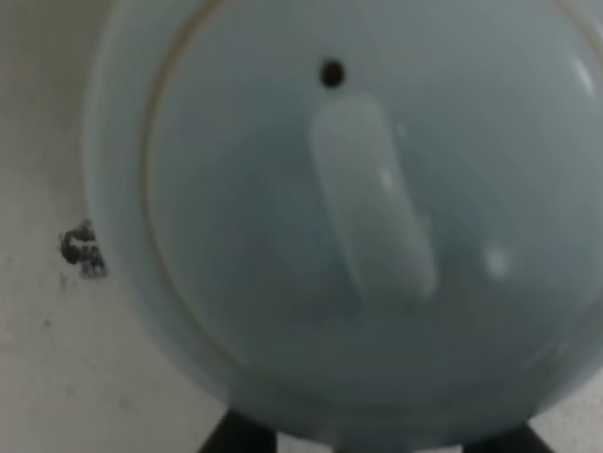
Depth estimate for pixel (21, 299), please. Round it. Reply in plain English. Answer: The camera sees pixel (21, 299) at a depth of 0.17 metres.
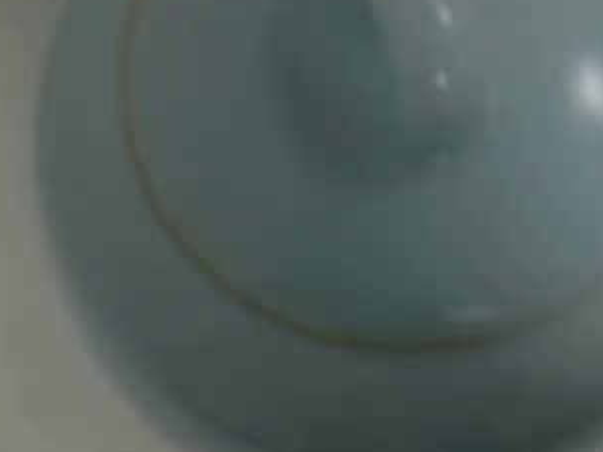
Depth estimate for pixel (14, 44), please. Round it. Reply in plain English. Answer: The camera sees pixel (14, 44) at a depth of 0.29 metres.
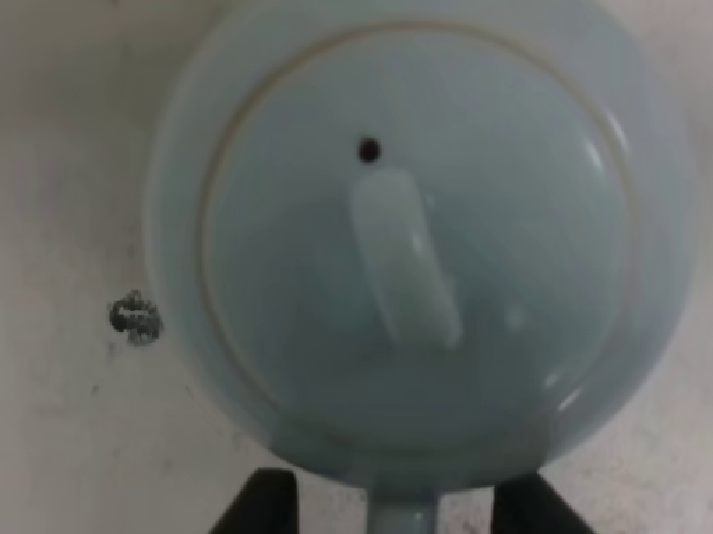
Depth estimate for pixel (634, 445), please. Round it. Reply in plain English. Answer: The camera sees pixel (634, 445) at a depth of 0.17 metres.
